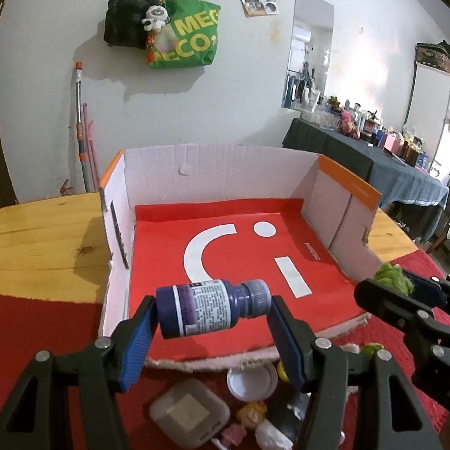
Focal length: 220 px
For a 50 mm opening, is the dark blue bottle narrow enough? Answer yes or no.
yes

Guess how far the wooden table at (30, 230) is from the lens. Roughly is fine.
285 mm

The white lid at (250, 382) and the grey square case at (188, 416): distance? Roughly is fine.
59 mm

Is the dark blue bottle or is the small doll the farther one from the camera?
the small doll

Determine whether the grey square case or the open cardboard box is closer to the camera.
the grey square case

